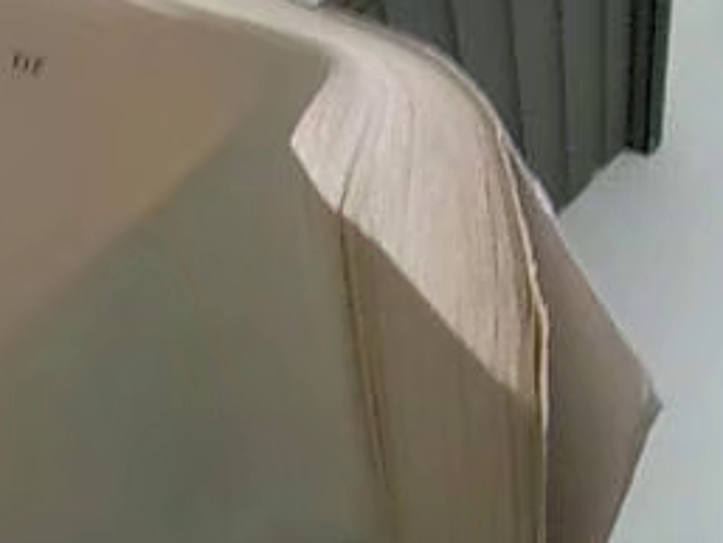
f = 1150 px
1. Along the viewing direction, how far away is the fanned pages @ x=437, y=519? Answer in centimetres. Answer in a sentence.
In this image, the depth of the fanned pages @ x=437, y=519 is roughly 8.4 cm.
2. How much distance lies between the fanned pages @ x=437, y=519 and the surface at x=268, y=128, point to point? Answer in centimetres. Answer in a sentence.
A straight line from the fanned pages @ x=437, y=519 to the surface at x=268, y=128 would be 4.7 cm long.
3. Which would the camera see as farther away: the surface at x=111, y=243 or the surface at x=468, y=313? Answer in a sentence.
In terms of distance to the camera, between the surface at x=111, y=243 and the surface at x=468, y=313 the larger belongs to the surface at x=111, y=243.
4. Report the depth difference of the surface at x=268, y=128 with respect to the surface at x=414, y=299. Answer in centimetres. Answer in a sentence.
From the camera, the surface at x=268, y=128 is more distant than the surface at x=414, y=299 by 3.0 cm.
5. What's the depth to the surface at x=409, y=94? Answer in centimetres. Answer in a sentence.
Seen from the camera, the surface at x=409, y=94 lies at a depth of 9.8 cm.
